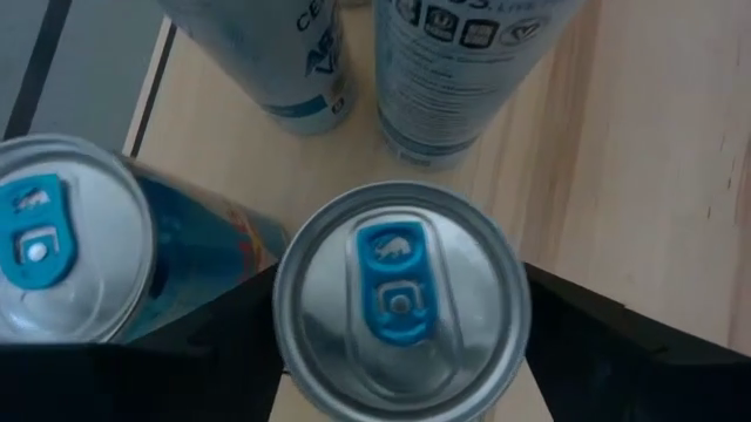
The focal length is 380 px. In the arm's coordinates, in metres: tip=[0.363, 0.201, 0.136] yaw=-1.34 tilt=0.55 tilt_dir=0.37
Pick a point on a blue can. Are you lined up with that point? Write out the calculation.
Blue can: pixel (400, 298)
Going straight down, the gripper lands at: (413, 281)
Error right in the image ≈ -0.002 m
Error up in the image ≈ -0.005 m
Image right, in the arm's axes = (cos(yaw), sin(yaw)) = (cos(-1.34), sin(-1.34)) = (0.229, -0.973)
Image up, in the arm's axes = (-sin(yaw), cos(yaw)) = (0.973, 0.229)
Move = error right * image right + error up * image up = -0.002 * (0.229, -0.973) + (-0.005) * (0.973, 0.229) = (-0.005, 0.001) m
Goal = tip + move = (0.363, 0.201) + (-0.005, 0.001) = (0.358, 0.202) m
Length of the move = sqrt((-0.005)^2 + 0.001^2) = 0.005 m
Lined up (within 0.02 m)? 0.005 < 0.02, so yes
